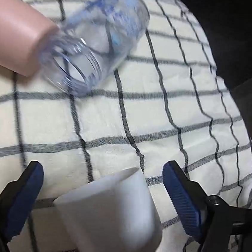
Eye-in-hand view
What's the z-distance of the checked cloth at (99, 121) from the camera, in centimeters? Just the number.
18.3
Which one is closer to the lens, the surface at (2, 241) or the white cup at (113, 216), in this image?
surface at (2, 241)
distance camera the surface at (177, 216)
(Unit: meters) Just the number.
0.185
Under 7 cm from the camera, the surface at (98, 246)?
no
